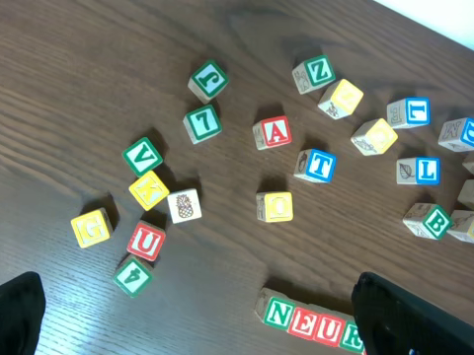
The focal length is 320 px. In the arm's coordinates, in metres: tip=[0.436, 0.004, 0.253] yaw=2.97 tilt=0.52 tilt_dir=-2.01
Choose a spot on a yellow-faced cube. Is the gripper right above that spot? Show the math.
Yellow-faced cube: at (148, 188)
Spot straight below the gripper: (158, 219)
Error right in the image ≈ -0.012 m
Error up in the image ≈ 0.033 m
Image right, in the arm's axes = (cos(yaw), sin(yaw)) = (cos(2.97), sin(2.97)) = (-0.985, 0.171)
Image up, in the arm's axes = (-sin(yaw), cos(yaw)) = (-0.171, -0.985)
Move = error right * image right + error up * image up = -0.012 * (-0.985, 0.171) + 0.033 * (-0.171, -0.985) = (0.006, -0.035) m
New position = tip + move = (0.436, 0.004) + (0.006, -0.035) = (0.442, -0.031) m
Distance to move = sqrt(0.006^2 + (-0.035)^2) = 0.036 m
Lined up (within 0.02 m)? 0.036 >= 0.02, so no
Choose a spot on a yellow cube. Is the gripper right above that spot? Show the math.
Yellow cube: at (91, 225)
Spot straight below the gripper: (158, 219)
Error right in the image ≈ -0.066 m
Error up in the image ≈ -0.003 m
Image right, in the arm's axes = (cos(yaw), sin(yaw)) = (cos(2.97), sin(2.97)) = (-0.985, 0.171)
Image up, in the arm's axes = (-sin(yaw), cos(yaw)) = (-0.171, -0.985)
Move = error right * image right + error up * image up = -0.066 * (-0.985, 0.171) + (-0.003) * (-0.171, -0.985) = (0.066, -0.008) m
New position = tip + move = (0.436, 0.004) + (0.066, -0.008) = (0.502, -0.004) m
Distance to move = sqrt(0.066^2 + (-0.008)^2) = 0.066 m
Lined up (within 0.02 m)? 0.066 >= 0.02, so no
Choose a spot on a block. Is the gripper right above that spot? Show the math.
Block: at (464, 131)
Spot straight below the gripper: (158, 219)
Error right in the image ≈ 0.348 m
Error up in the image ≈ 0.105 m
Image right, in the arm's axes = (cos(yaw), sin(yaw)) = (cos(2.97), sin(2.97)) = (-0.985, 0.171)
Image up, in the arm's axes = (-sin(yaw), cos(yaw)) = (-0.171, -0.985)
Move = error right * image right + error up * image up = 0.348 * (-0.985, 0.171) + 0.105 * (-0.171, -0.985) = (-0.361, -0.044) m
New position = tip + move = (0.436, 0.004) + (-0.361, -0.044) = (0.075, -0.040) m
Distance to move = sqrt((-0.361)^2 + (-0.044)^2) = 0.364 m
Lined up (within 0.02 m)? 0.364 >= 0.02, so no
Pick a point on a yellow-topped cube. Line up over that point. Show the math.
Yellow-topped cube: at (344, 95)
Spot straight below the gripper: (158, 219)
Error right in the image ≈ 0.198 m
Error up in the image ≈ 0.139 m
Image right, in the arm's axes = (cos(yaw), sin(yaw)) = (cos(2.97), sin(2.97)) = (-0.985, 0.171)
Image up, in the arm's axes = (-sin(yaw), cos(yaw)) = (-0.171, -0.985)
Move = error right * image right + error up * image up = 0.198 * (-0.985, 0.171) + 0.139 * (-0.171, -0.985) = (-0.219, -0.103) m
New position = tip + move = (0.436, 0.004) + (-0.219, -0.103) = (0.217, -0.099) m
Distance to move = sqrt((-0.219)^2 + (-0.103)^2) = 0.242 m
Lined up before the move (within 0.02 m)? 0.242 >= 0.02, so no
